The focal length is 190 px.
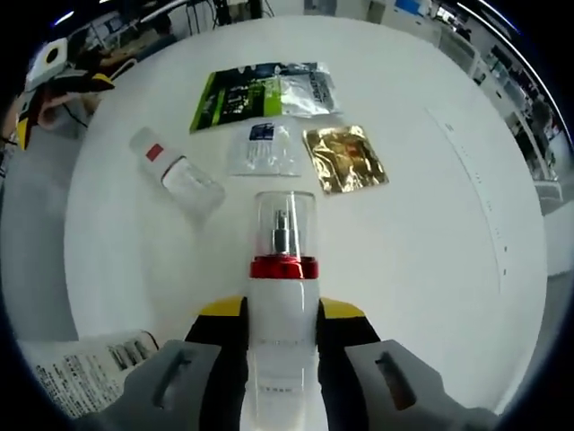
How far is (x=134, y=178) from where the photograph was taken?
6.04 inches

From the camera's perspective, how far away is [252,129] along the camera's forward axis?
0.526ft

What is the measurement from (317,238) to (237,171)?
84mm

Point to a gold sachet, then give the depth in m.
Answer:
[345,160], 0.151 m

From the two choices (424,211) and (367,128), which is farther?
(367,128)

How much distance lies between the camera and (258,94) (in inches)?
6.81

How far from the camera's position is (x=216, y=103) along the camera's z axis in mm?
174

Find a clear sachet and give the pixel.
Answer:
(263,147)

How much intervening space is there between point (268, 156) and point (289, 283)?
104 mm

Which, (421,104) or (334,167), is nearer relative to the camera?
(334,167)

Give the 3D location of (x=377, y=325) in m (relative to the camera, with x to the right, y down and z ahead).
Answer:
(0.071, 0.083, 0.115)

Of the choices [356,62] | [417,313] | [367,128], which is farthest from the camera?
[356,62]

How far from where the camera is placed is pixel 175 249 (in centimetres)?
13.3

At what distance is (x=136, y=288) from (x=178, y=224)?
7.5cm

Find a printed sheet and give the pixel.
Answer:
(81, 364)

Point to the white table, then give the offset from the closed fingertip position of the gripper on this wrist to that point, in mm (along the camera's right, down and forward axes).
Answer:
[430,234], offset (120, -39, 6)

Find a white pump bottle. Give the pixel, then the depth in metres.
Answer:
(283,279), 0.092 metres

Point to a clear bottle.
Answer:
(174, 173)

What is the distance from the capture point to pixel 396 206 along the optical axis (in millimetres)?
141

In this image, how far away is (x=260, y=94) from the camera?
173mm

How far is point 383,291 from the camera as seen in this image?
0.123 meters

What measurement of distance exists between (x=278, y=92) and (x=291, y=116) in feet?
0.130

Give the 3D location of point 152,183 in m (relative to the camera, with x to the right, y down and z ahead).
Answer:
(-0.127, -0.032, 0.150)
